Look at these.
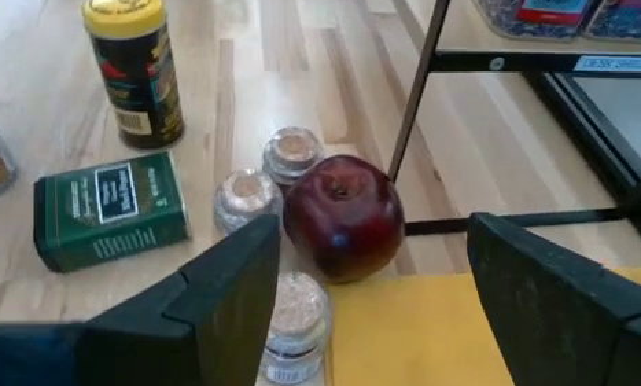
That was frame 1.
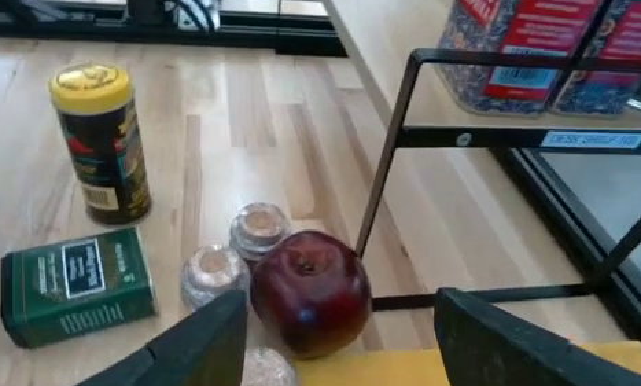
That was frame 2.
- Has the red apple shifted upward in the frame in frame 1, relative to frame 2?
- Yes
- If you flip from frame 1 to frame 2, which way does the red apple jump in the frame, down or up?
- Down
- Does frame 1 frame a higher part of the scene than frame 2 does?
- No
